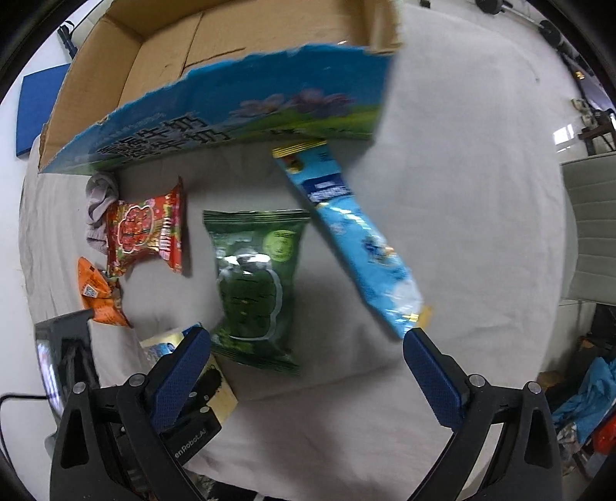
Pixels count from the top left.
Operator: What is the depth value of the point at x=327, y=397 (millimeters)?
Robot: Maybe 200 mm.
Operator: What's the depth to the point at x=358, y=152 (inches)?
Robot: The camera is 6.9 in from the point at x=358, y=152.
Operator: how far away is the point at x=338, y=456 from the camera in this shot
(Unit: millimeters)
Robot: Depth: 206 mm.
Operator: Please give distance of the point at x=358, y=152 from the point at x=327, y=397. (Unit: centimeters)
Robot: Around 22.1 cm, point to point.
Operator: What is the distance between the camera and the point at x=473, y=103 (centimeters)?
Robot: I'd say 14.6 cm.
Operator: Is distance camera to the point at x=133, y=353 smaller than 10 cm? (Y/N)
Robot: N
